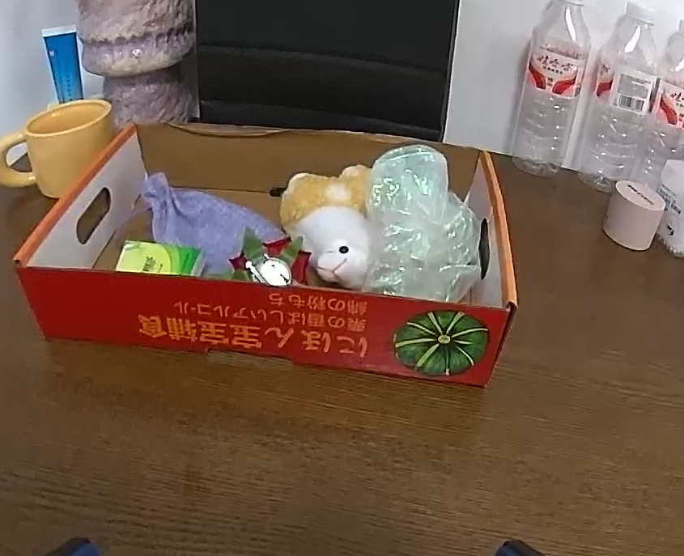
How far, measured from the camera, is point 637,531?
1.019ft

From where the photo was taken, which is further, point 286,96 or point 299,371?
point 286,96

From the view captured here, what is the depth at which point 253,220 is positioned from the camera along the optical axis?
0.501 meters

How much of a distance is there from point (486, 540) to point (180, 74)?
599 millimetres

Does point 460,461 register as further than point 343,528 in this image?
Yes

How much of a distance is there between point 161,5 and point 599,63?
467 mm

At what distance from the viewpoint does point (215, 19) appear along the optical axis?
0.564 metres

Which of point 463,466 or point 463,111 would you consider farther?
point 463,111

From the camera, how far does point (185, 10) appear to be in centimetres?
62.0

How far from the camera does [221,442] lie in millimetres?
347

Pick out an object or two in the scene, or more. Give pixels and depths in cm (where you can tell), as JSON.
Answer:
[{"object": "green packet", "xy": [159, 261]}, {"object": "red cardboard box", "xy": [267, 329], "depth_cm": 38.3}, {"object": "plush toy", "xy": [328, 224], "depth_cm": 45.1}, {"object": "purple drawstring pouch", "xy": [190, 212], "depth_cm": 50.2}, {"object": "small red-green trinket", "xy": [267, 265], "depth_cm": 42.3}]

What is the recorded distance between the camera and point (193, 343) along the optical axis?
40.0 cm

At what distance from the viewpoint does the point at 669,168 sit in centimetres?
55.7

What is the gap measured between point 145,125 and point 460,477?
1.390 ft

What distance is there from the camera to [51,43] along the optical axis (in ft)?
2.067

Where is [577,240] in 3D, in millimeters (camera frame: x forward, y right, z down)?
(564, 231, -44)

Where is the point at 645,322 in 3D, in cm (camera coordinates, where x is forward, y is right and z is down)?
(47.3, 26.2, 2.7)

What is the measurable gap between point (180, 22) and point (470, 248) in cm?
41.6
